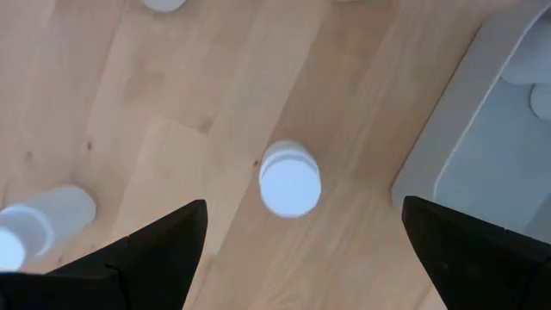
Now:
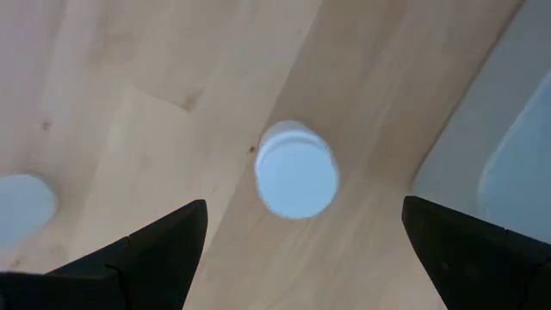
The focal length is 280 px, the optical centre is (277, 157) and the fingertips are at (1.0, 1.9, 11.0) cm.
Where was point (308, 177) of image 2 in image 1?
[299, 184]
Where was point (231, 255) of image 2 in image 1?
[240, 251]
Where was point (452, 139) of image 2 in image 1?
[421, 150]
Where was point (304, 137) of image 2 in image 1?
[297, 154]
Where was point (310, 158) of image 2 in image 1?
[300, 169]
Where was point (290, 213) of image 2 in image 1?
[286, 213]
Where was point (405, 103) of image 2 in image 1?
[381, 123]
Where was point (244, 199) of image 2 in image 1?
[251, 202]
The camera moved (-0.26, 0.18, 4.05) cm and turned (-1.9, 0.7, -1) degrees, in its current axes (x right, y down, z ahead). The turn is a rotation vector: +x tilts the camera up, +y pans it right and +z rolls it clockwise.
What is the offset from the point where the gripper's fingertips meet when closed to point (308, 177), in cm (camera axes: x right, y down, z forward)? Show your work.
Match in image 1: (299, 184)
Lens distortion: small
With the camera's turn undone = (299, 184) rotated by (1.9, -0.7, 1) degrees = (295, 175)
Parallax in x = 295 − 308 = -13 px
Pixels from centre = 295 − 277 = 18 px
Depth = (focal length × move right − pixels from centre × move ahead) / parallax = (280 × (-0.26) − 18 × 4.05) / (-13) = (-72.8 − 72.9) / (-13) = -145.7 / (-13) = 11.2 cm
Right of the camera = (x − centre x) × depth / focal length = (308 − 277) × 11.2 / 280 = 1.2 cm
Down from the camera = (y − centre y) × depth / focal length = (177 − 157) × 11.2 / 280 = 0.8 cm
Offset = (right, down, depth) − fingertips = (1.2, 0.8, 11.2) − (1.0, 1.9, 11.0) = (0.2, -1.1, 0.2) cm
Between the fingers? maybe
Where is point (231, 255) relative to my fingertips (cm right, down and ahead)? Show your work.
Match in image 1: (240, 251)
Lens distortion: small, but the point shifts too little to triangulate reliably
Depth ≈ 20.8 cm
Right of the camera = (x − centre x) × depth / focal length = (231 − 277) × 20.8 / 280 = -3.4 cm
Down from the camera = (y − centre y) × depth / focal length = (255 − 157) × 20.8 / 280 = 7.3 cm
Offset = (right, down, depth) − fingertips = (-3.4, 7.3, 20.8) − (1.0, 1.9, 11.0) = (-4.4, 5.4, 9.8) cm
Between the fingers? no
